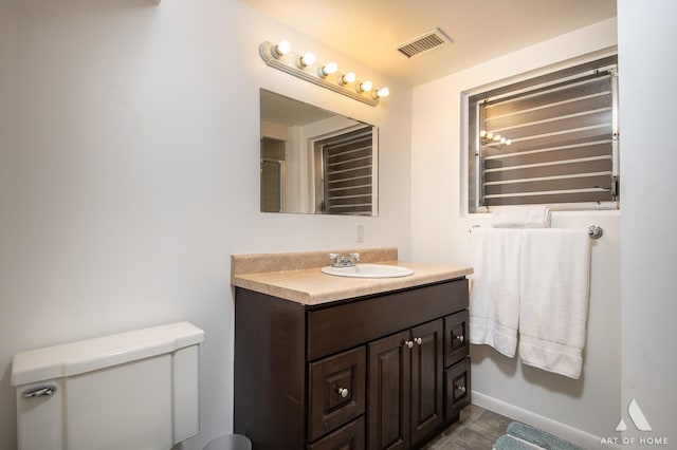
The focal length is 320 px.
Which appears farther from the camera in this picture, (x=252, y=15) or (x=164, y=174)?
(x=252, y=15)

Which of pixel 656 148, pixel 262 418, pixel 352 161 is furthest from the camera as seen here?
pixel 352 161

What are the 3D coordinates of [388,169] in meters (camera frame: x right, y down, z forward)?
(0.36, -0.39, 2.28)

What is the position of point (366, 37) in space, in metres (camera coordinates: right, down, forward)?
(0.16, -1.06, 1.81)

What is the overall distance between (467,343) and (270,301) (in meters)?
1.24

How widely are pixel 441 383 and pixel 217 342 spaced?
1143 mm

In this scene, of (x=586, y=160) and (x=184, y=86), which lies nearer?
(x=184, y=86)

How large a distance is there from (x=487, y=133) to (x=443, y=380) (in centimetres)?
157

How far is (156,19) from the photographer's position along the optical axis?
1.30 metres

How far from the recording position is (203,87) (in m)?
1.43

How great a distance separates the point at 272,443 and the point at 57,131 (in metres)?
1.35

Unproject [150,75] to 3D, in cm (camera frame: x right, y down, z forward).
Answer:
(-75, -60, 128)

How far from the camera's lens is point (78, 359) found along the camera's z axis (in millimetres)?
943

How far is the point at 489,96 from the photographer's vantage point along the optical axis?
2137 millimetres

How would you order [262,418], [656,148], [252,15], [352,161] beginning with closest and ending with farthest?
[656,148] < [262,418] < [252,15] < [352,161]

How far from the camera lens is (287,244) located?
1.71m

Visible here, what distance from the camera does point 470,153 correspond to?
7.23 ft

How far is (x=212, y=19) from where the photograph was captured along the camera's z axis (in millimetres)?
1453

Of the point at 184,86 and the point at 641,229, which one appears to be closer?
the point at 641,229

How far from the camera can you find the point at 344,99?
2.00 metres

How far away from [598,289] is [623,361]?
76 cm

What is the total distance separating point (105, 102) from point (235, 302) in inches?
37.6

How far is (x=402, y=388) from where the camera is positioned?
1.43m
